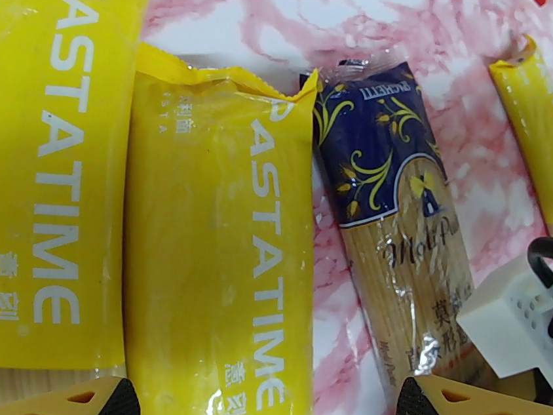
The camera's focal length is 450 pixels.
1. Is the fingertip distance to the yellow pack @ (x=219, y=271) shorter than 120 mm?
Yes
